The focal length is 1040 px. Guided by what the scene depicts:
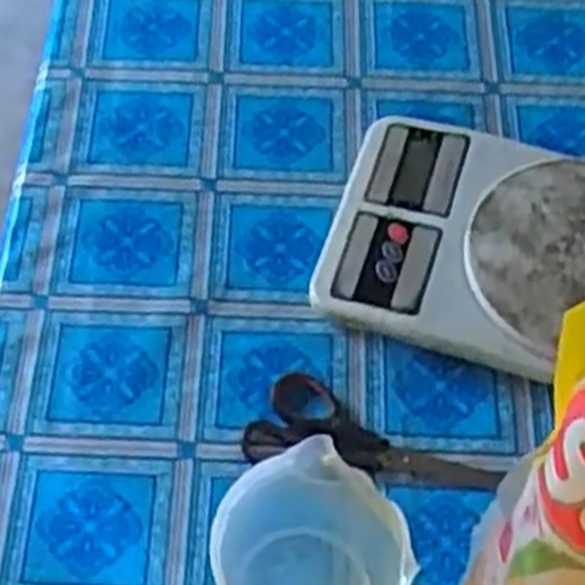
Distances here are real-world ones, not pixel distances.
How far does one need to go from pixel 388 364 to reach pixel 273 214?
5.13 inches

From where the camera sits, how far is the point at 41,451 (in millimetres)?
596

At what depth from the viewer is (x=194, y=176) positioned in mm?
699

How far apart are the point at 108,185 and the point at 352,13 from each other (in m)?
0.223

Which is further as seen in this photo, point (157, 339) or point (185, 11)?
point (185, 11)

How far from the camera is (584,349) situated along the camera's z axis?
0.368 meters

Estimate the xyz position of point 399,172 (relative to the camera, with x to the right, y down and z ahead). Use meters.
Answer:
(0.069, -0.078, 0.674)

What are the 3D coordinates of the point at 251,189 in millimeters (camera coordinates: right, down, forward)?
(-28, -69, 697)

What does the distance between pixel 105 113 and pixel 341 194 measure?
177mm

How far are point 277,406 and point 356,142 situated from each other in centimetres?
19.8

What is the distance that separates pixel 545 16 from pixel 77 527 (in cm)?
49.2

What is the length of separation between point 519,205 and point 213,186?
0.200 metres

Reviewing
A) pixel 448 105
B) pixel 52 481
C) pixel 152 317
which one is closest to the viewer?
pixel 52 481

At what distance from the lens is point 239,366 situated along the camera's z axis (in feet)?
2.045

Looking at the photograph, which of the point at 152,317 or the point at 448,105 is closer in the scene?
the point at 152,317

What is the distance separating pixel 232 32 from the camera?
2.532 feet

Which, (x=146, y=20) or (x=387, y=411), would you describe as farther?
(x=146, y=20)

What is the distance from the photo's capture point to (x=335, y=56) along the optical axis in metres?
0.740

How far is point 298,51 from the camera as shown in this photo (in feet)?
2.434

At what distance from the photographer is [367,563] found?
57.8 centimetres

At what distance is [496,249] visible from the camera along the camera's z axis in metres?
0.630

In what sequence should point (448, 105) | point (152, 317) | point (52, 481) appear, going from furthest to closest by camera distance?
point (448, 105), point (152, 317), point (52, 481)

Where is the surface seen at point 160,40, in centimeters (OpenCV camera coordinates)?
(-9.6, -18.3, 74.9)
